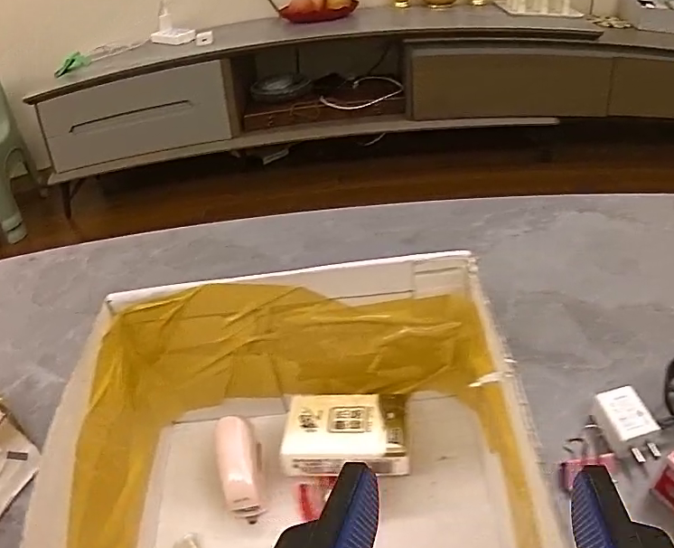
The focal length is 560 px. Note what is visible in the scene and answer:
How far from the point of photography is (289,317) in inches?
12.99

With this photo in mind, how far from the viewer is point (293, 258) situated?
54.0 centimetres

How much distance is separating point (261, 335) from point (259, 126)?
4.344 feet

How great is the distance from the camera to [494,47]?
4.457ft

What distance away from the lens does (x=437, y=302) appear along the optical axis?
32.2 cm

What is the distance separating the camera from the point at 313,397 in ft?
1.149

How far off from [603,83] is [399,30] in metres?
0.594

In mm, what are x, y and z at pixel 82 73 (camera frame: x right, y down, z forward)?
(-797, -605, 1486)

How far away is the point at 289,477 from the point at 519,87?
53.39 inches

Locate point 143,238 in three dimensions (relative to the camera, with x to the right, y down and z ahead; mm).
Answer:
(-225, -44, 614)

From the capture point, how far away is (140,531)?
30.4 cm

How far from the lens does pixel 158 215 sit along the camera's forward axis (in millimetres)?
1630

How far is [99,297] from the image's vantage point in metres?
0.538

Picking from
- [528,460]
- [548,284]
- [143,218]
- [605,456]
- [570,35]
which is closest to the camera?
[528,460]

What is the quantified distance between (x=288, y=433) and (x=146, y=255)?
0.336 metres

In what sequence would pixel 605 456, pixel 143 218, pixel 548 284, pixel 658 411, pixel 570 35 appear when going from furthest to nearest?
pixel 143 218 → pixel 570 35 → pixel 548 284 → pixel 658 411 → pixel 605 456

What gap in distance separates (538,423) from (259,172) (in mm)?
1508

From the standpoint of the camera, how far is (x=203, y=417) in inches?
14.94

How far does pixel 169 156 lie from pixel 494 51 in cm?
95.3

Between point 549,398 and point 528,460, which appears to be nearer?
point 528,460

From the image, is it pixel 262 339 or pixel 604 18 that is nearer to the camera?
pixel 262 339

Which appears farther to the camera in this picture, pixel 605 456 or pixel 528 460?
pixel 605 456

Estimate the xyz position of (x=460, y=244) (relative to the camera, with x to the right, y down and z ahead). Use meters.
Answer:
(0.117, -0.029, 0.522)
